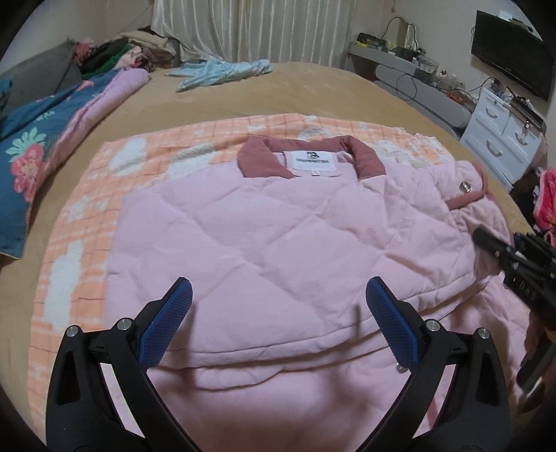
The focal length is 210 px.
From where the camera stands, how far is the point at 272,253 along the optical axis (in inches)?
6.42

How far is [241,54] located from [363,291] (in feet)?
8.615

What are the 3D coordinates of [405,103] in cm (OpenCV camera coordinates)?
(65.1, -60.3, 82.8)

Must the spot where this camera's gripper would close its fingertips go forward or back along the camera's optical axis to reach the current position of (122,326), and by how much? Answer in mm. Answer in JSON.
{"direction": "back", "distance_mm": 71}

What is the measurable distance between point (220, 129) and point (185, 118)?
0.153 metres

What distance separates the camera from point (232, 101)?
0.565 m

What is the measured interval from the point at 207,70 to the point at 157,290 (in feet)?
3.231

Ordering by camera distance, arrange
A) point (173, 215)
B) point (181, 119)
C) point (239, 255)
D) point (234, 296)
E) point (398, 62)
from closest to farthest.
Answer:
point (234, 296)
point (239, 255)
point (173, 215)
point (181, 119)
point (398, 62)

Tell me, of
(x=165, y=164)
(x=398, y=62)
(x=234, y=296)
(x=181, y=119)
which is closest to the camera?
(x=234, y=296)

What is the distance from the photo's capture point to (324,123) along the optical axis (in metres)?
0.452

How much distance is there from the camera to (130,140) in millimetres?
404

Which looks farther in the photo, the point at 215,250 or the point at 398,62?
the point at 398,62

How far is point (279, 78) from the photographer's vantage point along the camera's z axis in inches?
31.72

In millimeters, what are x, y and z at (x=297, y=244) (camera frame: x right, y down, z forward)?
(16, 18, 168)

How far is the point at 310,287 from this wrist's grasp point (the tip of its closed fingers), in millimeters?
30

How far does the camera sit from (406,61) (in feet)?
4.411

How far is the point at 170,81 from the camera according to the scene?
0.810 m

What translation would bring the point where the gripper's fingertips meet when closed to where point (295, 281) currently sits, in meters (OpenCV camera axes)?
(0.013, 0.008, 0.017)

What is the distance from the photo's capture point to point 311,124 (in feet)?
1.448

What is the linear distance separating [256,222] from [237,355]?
108 mm

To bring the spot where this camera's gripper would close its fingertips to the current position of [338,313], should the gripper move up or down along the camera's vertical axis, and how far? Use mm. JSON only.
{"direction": "down", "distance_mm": 28}

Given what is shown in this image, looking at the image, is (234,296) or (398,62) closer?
(234,296)

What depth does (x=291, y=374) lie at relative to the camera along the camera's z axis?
141 millimetres

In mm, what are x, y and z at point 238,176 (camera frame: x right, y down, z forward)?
(-53, -62, 287)

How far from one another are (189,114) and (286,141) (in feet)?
1.076

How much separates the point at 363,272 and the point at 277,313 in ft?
0.244

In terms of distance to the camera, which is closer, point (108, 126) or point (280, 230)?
point (280, 230)
